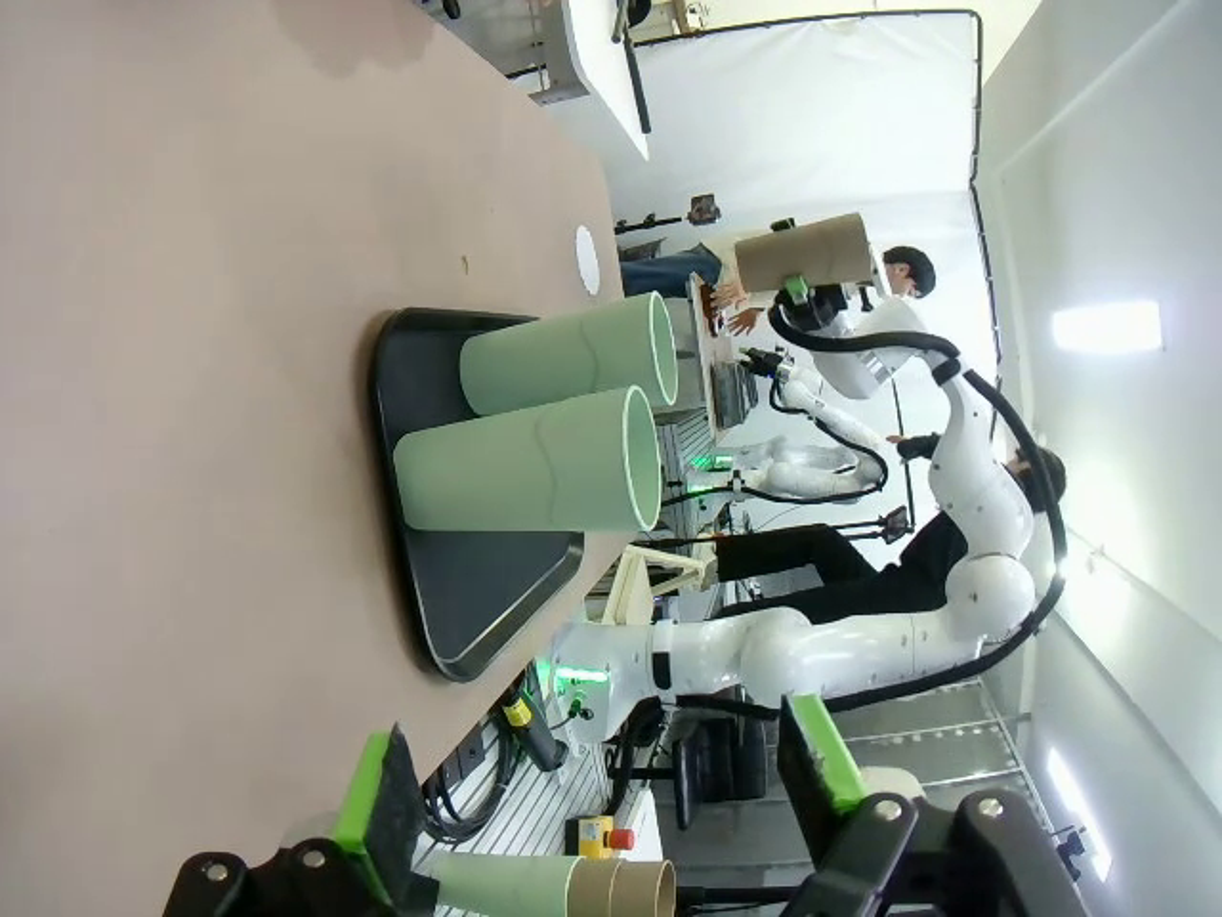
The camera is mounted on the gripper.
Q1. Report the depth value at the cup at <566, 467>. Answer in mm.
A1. It's about 368mm away.

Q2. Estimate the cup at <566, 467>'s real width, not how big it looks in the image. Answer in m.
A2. Approximately 0.070m.

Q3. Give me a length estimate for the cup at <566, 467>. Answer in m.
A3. 0.166m, roughly.

